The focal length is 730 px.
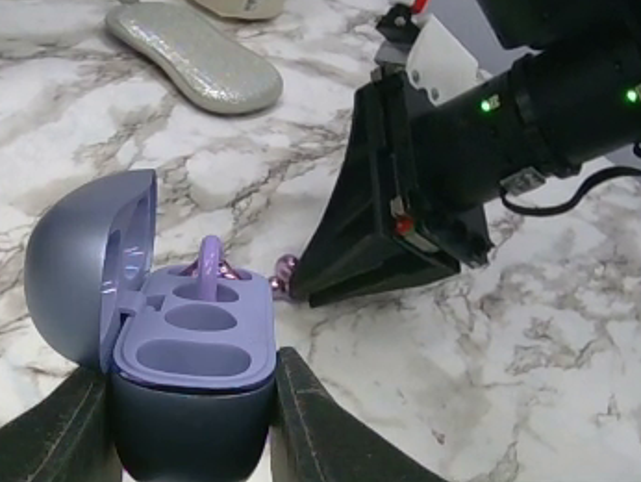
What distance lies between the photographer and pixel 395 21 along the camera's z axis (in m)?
0.436

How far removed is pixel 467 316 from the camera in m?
0.478

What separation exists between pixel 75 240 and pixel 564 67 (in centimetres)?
27.7

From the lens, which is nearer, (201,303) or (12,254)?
(201,303)

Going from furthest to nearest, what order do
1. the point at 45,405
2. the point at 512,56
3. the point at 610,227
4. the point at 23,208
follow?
the point at 512,56, the point at 610,227, the point at 23,208, the point at 45,405

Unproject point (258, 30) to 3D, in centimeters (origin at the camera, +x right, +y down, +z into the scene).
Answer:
(-5.8, -19.2, 66.9)

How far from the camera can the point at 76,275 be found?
0.109 meters

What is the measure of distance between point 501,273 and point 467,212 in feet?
0.487

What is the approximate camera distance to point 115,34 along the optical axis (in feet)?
1.850

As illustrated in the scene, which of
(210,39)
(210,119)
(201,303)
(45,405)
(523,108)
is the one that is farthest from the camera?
(210,39)

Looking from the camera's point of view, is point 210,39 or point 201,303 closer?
point 201,303

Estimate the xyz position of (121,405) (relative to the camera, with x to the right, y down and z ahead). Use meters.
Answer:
(-0.032, 0.027, 0.114)

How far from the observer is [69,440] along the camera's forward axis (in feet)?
0.302

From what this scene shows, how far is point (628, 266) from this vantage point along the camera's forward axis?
59.3 centimetres

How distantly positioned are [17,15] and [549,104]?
16.33 inches

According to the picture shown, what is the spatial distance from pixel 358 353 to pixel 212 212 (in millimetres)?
130

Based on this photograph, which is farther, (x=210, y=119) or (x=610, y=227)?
(x=610, y=227)

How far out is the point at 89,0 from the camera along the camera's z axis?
604 millimetres

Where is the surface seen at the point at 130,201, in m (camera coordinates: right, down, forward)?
(-0.034, -0.007, 0.126)

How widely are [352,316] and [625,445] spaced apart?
6.92 inches

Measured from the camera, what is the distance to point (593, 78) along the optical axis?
1.073 feet

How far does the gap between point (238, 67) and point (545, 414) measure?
0.334 metres

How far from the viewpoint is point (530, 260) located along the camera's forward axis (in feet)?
1.809
